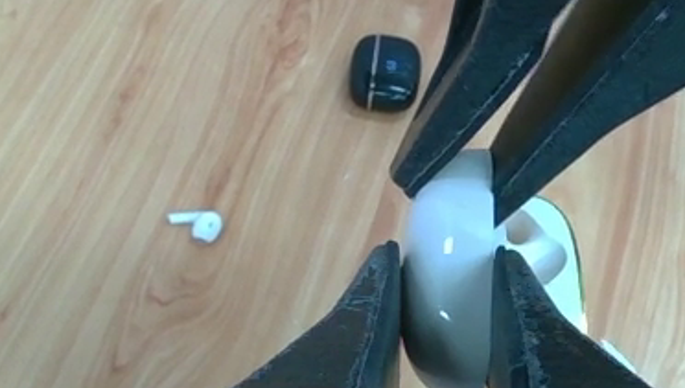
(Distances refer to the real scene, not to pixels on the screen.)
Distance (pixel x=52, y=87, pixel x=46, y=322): 148 mm
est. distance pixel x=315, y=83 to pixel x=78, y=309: 193 mm
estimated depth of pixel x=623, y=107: 126 mm
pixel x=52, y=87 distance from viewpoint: 512 mm
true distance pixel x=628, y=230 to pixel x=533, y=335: 410 mm
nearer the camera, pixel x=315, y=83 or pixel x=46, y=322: pixel x=46, y=322
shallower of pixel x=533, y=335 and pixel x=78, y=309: pixel x=533, y=335
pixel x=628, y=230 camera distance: 479 mm
